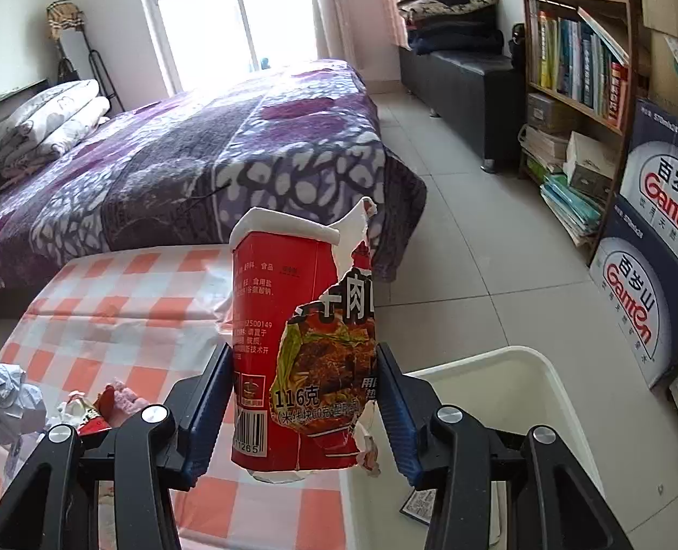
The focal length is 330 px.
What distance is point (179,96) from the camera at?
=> 150.2 centimeters.
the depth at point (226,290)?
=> 41.3 centimeters.
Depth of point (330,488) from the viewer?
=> 22.7 centimeters.
